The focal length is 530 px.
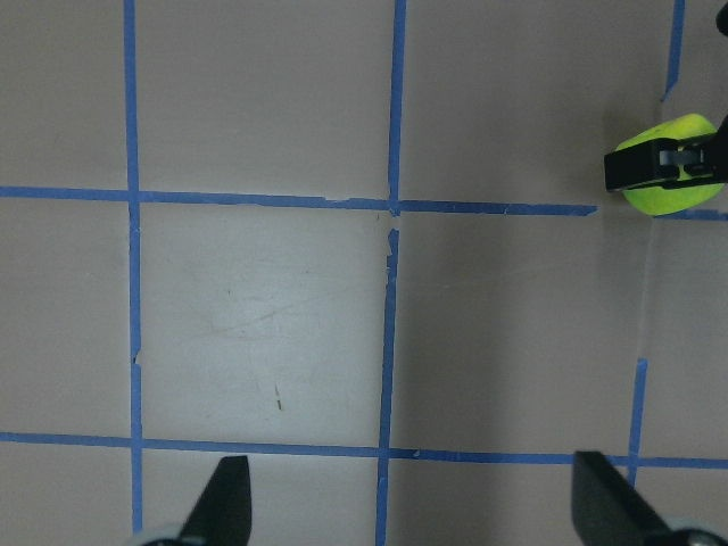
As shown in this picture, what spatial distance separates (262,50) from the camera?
0.467 meters

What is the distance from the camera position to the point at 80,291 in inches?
19.51

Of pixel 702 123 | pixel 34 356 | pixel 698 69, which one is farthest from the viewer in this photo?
pixel 34 356

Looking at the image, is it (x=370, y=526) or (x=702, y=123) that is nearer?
(x=702, y=123)

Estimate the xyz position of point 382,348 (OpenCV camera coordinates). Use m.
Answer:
(0.015, 0.070, 0.499)

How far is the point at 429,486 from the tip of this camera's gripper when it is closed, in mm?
388

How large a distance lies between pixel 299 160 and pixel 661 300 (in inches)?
14.09

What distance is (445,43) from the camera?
1.522ft

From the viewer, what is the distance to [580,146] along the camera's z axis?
47.3 centimetres

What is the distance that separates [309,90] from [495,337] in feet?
0.927

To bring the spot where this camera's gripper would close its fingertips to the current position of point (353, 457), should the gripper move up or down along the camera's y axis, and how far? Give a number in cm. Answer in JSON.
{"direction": "down", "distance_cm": 12.0}

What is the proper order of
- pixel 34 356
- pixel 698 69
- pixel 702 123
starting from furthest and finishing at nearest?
pixel 34 356
pixel 698 69
pixel 702 123

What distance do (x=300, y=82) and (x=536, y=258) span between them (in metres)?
0.266

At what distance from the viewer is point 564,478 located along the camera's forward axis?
1.680 feet

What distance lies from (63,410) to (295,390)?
0.744 ft

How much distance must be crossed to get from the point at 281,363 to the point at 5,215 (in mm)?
290

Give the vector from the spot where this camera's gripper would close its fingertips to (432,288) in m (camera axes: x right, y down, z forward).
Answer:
(0.049, -0.045, 0.331)

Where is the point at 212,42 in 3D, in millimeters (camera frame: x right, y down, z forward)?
(-137, -206, 466)

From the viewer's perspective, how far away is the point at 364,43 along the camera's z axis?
0.465 meters

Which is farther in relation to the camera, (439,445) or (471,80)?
(439,445)

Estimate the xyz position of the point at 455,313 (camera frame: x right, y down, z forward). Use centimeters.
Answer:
(8.3, 3.6, 49.4)

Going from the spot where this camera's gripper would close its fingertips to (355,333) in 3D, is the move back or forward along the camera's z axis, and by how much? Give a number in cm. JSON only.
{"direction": "forward", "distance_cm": 33.7}

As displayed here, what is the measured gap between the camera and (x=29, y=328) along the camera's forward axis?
0.500 m

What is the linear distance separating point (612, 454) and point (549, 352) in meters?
0.120

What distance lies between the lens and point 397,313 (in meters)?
0.494

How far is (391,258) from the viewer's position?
488mm
